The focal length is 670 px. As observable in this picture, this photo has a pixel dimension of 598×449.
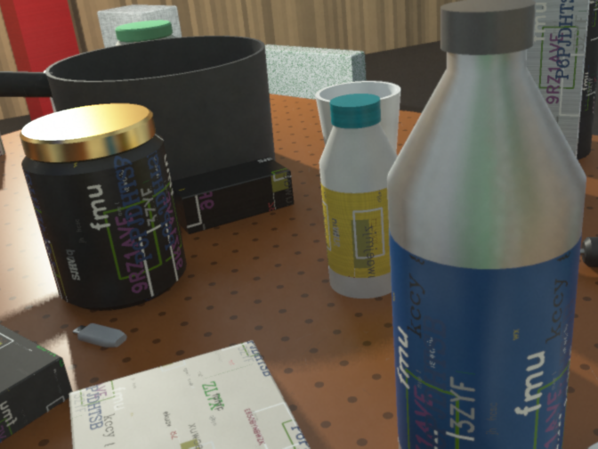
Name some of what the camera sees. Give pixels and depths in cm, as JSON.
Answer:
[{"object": "plug", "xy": [100, 335], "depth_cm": 40.7}, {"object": "pot", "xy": [181, 105], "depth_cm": 55.6}, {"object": "bottle", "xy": [357, 197], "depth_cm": 39.7}]

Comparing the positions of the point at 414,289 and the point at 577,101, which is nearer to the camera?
the point at 414,289

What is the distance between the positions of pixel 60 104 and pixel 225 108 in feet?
0.466

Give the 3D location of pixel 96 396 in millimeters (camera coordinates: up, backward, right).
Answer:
(-67, -264, -78)

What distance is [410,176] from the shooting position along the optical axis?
0.739 ft

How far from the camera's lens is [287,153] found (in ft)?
2.292

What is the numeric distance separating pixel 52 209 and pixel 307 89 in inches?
90.28

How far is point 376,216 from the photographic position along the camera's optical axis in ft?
1.322

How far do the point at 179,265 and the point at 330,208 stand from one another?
11.9cm

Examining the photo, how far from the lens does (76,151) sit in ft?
1.301

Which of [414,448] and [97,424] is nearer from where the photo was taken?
[97,424]

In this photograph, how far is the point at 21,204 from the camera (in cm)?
63.7

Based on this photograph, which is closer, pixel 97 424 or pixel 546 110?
pixel 546 110

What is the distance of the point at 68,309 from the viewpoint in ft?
1.481

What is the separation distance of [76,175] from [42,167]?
24 mm

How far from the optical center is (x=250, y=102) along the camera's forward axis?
0.598m

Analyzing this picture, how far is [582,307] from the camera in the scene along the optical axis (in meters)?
0.392

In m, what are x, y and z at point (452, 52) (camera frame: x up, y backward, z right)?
(0.055, -0.213, 0.049)
